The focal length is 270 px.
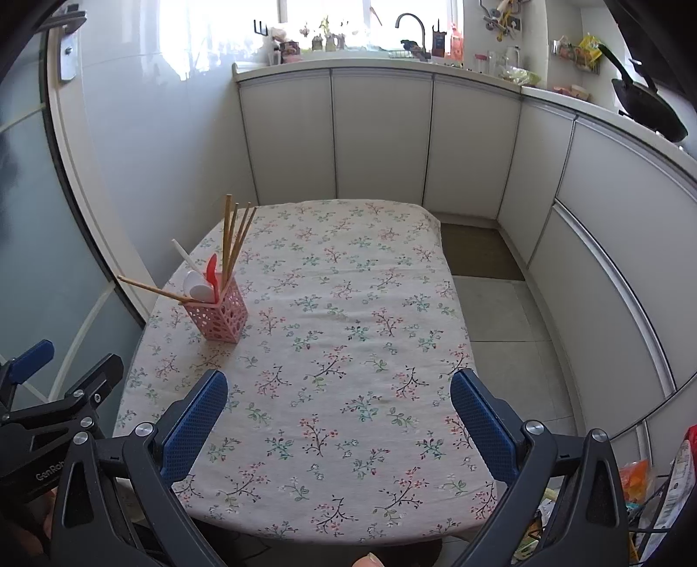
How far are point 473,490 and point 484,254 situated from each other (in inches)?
41.68

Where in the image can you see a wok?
[649,109]

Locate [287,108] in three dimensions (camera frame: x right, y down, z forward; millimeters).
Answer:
(-220, -775, 902)

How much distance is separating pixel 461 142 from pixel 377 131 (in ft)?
1.184

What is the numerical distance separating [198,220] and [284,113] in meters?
0.579

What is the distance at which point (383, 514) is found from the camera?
0.240 m

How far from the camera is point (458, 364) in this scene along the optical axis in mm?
380

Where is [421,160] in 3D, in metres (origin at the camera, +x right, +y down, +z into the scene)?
(0.349, -0.576, 1.008)

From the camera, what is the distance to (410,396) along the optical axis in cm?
35.3

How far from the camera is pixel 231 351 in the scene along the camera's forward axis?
41.4 centimetres

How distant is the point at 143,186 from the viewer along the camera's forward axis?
0.511 metres

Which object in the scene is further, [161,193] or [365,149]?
[365,149]

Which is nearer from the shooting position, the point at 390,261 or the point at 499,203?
the point at 390,261

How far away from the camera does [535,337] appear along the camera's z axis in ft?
2.493

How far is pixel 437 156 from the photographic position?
3.224ft

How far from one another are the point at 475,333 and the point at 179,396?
0.831 meters

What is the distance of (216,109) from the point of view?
74.1 centimetres

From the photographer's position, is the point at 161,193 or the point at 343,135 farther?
the point at 343,135
